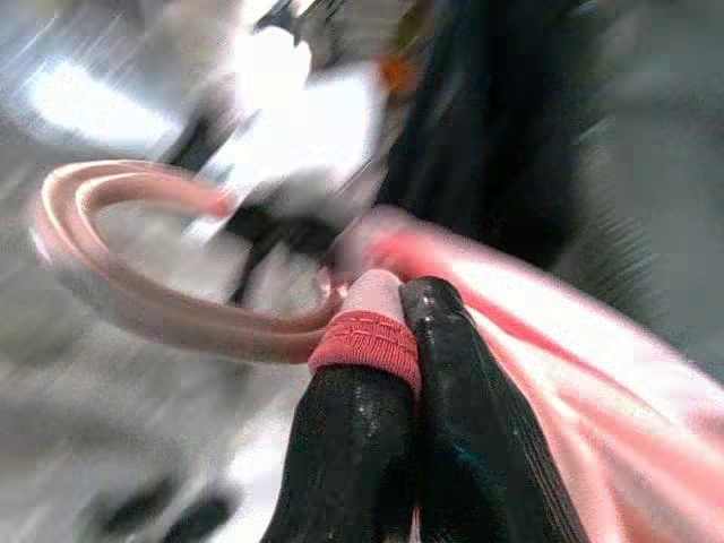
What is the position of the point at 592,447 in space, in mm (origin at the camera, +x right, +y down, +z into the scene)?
(45, 35, 89)

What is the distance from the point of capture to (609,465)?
86 millimetres

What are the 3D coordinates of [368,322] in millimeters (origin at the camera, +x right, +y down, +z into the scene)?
(1, 8, 69)

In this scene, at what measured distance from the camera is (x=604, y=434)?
0.298ft

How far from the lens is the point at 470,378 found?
2.43 inches

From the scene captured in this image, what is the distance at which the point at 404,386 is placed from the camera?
0.204 ft

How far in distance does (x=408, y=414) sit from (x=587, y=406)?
0.183ft

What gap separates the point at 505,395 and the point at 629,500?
0.139ft

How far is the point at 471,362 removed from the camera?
64mm

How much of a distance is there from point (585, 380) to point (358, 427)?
6.8cm

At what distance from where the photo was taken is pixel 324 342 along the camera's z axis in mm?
69

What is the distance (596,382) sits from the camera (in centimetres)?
10.1

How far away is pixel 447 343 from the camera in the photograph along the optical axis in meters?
0.067

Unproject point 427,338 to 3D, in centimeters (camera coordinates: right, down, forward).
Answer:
(0.9, 1.1, 6.8)

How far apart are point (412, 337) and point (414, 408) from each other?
0.46 inches

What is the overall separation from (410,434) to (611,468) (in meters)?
0.052

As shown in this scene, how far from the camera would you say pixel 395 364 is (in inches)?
2.47
